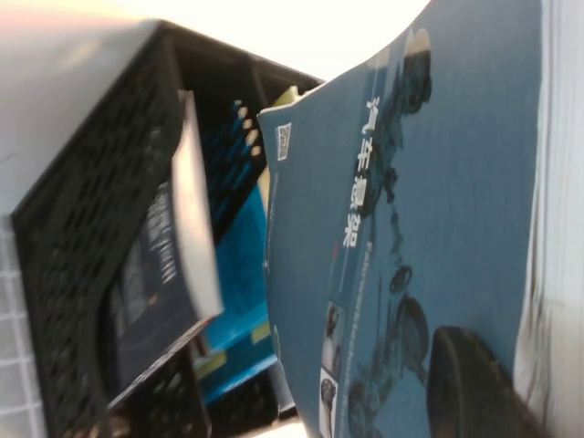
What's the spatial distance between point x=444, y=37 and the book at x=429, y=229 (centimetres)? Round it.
Around 5 cm.
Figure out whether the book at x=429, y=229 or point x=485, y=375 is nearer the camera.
Point x=485, y=375.
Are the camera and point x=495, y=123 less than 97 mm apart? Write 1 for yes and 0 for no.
0
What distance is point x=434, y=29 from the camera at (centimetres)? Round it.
Around 15 cm.
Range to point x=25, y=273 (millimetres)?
Around 489 mm.
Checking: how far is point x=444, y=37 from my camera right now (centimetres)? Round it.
Around 15 cm.
